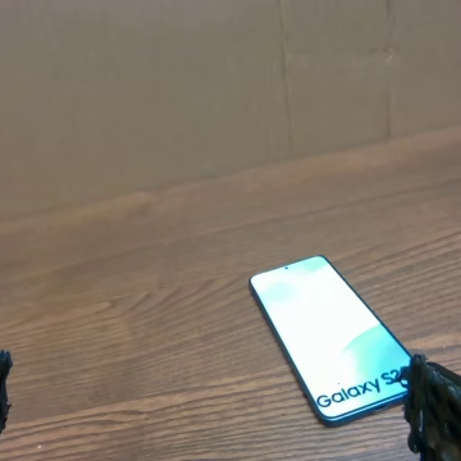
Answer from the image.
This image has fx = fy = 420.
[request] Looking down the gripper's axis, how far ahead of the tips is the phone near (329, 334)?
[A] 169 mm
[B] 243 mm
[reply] A
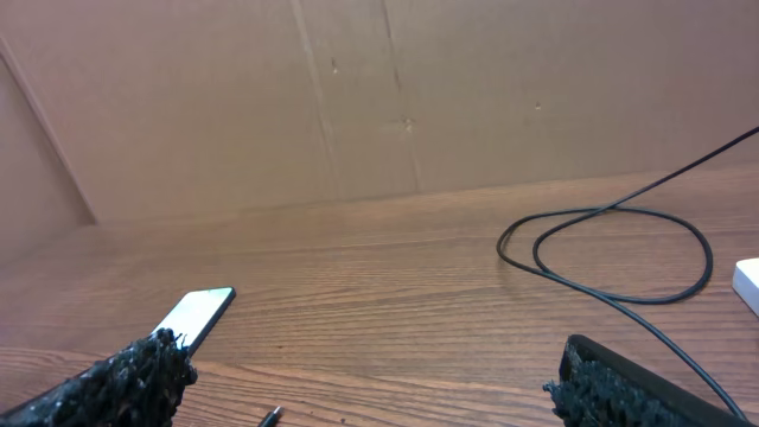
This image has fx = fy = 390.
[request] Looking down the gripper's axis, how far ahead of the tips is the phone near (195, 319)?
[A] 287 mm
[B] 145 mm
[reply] A
